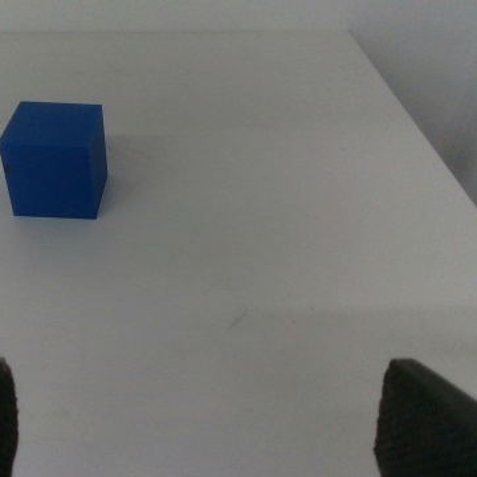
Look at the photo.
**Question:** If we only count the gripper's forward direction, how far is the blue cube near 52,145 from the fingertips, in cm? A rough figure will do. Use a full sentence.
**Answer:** The approach depth from the fingertips to the blue cube near 52,145 is about 23 centimeters.

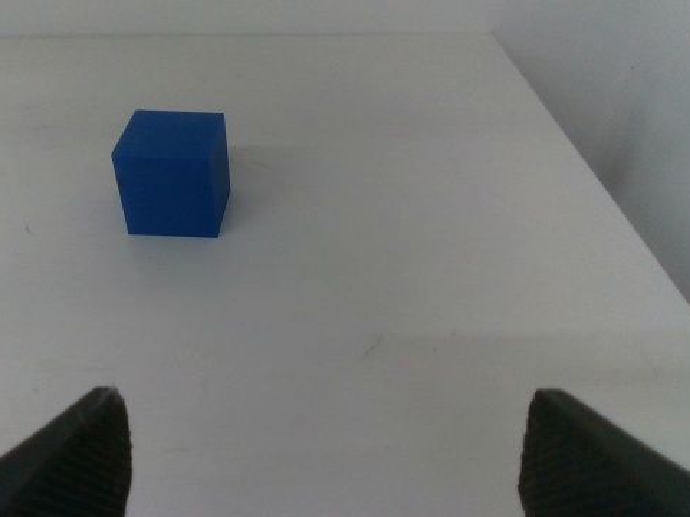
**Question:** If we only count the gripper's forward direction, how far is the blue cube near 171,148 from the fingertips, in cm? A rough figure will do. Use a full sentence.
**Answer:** The approach depth from the fingertips to the blue cube near 171,148 is about 24 centimeters.

